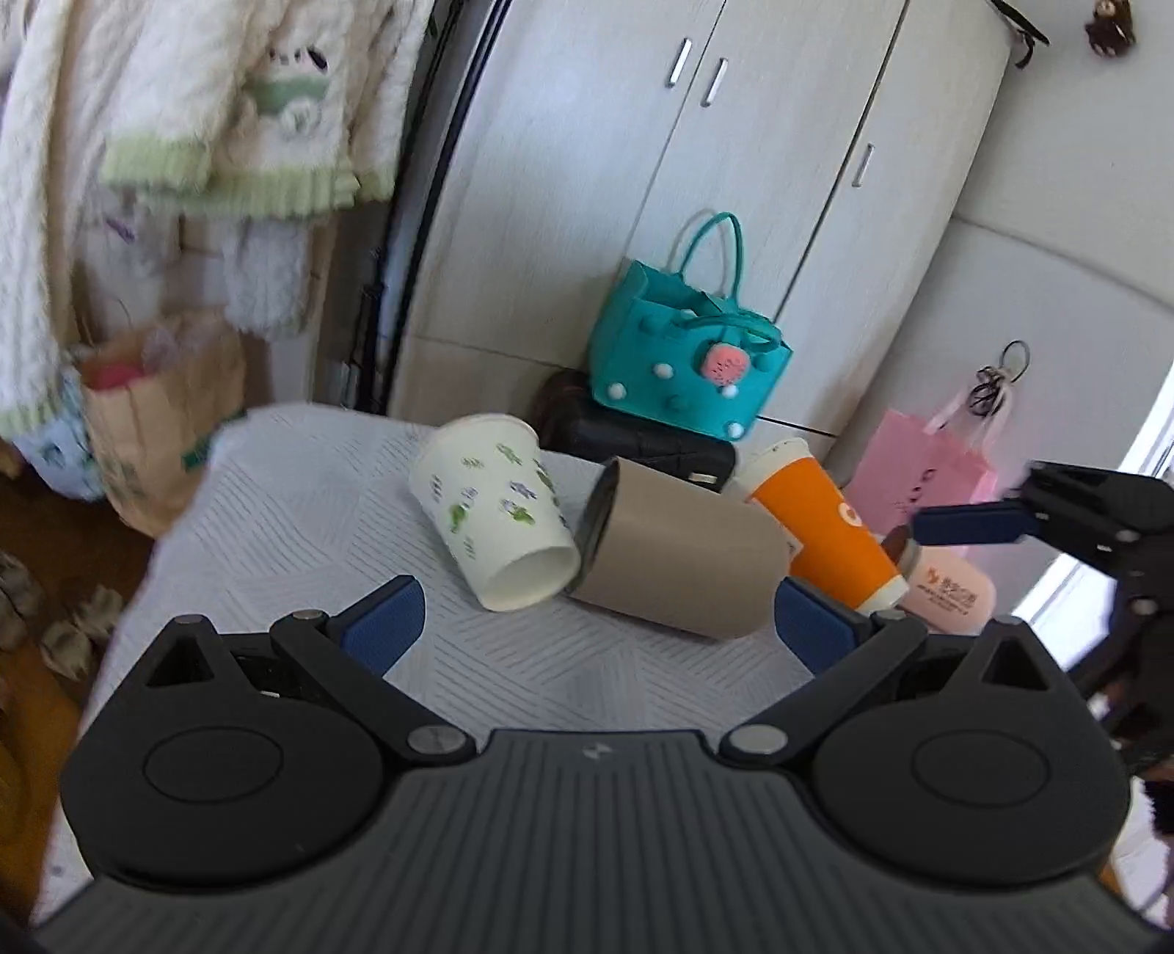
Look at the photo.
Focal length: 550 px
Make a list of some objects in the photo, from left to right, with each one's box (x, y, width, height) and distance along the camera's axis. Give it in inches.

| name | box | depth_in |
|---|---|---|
| brown paper bag | [80, 310, 165, 227] | 24.4 |
| white fluffy sweater | [101, 0, 331, 217] | 15.3 |
| white wardrobe | [390, 0, 621, 454] | 32.5 |
| white paper cup | [409, 414, 171, 197] | 9.5 |
| black case | [530, 370, 206, 121] | 33.4 |
| teal tote bag | [589, 212, 203, 229] | 31.3 |
| pink pom-pom | [701, 343, 50, 43] | 31.6 |
| orange paper cup | [723, 439, 185, 176] | 12.3 |
| pink paper bag | [844, 385, 168, 149] | 37.0 |

